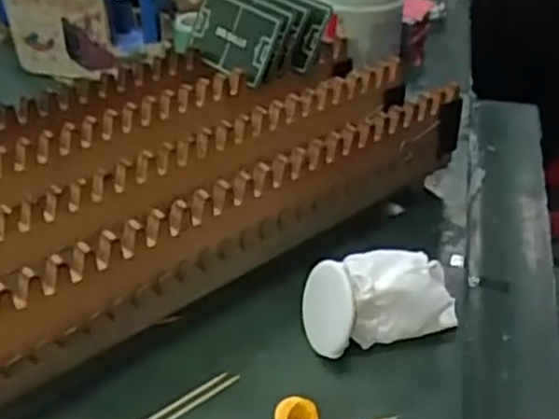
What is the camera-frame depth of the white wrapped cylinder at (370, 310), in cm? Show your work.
Edge pixels: (301, 316), (444, 280)
Actual size across the view ~ 8.6 cm
Size in pixels = sqrt((444 - 301)**2 + (316 - 280)**2) = 147 px
Focal length ~ 750 px
Distance from the camera = focal length * actual size / size in pixels = 750 * 8.6 / 147 = 43.9 cm
